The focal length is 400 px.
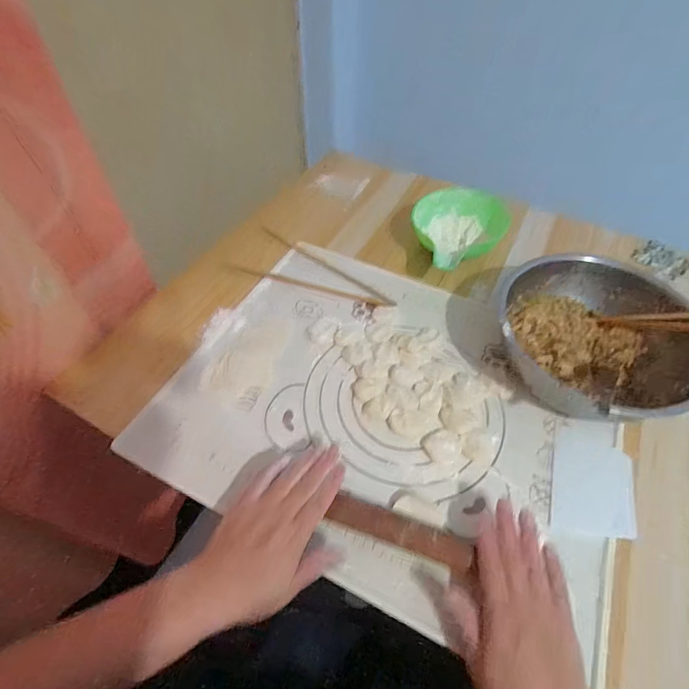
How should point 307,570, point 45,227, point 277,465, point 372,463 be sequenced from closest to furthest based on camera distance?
point 307,570
point 277,465
point 372,463
point 45,227

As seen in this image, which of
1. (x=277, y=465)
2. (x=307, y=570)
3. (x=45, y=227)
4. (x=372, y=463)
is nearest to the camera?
(x=307, y=570)

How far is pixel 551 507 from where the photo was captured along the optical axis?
1.326 ft

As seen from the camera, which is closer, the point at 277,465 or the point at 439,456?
the point at 277,465

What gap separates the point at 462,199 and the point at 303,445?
1.577 ft

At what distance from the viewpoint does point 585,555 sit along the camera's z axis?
14.85 inches

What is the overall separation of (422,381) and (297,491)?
202 mm

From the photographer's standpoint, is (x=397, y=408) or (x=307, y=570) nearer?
(x=307, y=570)

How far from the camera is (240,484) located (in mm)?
413

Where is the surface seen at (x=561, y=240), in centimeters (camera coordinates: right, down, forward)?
(36.9, -17.8, 68.0)

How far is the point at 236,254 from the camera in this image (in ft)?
2.065

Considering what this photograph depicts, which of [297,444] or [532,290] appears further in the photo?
[532,290]

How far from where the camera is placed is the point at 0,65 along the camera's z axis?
38.2cm

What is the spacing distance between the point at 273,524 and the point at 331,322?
27.5 centimetres

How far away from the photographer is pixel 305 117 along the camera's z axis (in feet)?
3.671

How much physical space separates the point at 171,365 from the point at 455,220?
496 mm

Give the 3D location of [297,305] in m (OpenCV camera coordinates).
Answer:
(-0.066, -0.055, 0.566)

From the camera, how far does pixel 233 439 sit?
0.442 meters

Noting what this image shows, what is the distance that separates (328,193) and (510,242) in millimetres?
338

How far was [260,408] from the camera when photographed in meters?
0.469

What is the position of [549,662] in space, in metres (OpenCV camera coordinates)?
(0.147, 0.229, 0.287)

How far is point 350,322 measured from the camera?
54.6 centimetres

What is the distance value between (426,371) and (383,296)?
143 millimetres
